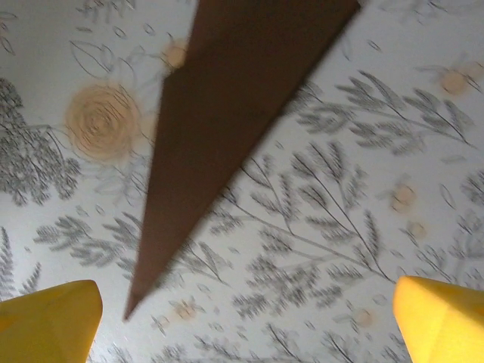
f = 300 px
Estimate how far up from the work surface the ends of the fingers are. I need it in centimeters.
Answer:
About 6.4 cm.
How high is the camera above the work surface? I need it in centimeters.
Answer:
About 15.4 cm.
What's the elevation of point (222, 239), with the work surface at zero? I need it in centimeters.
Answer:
About 0.0 cm.
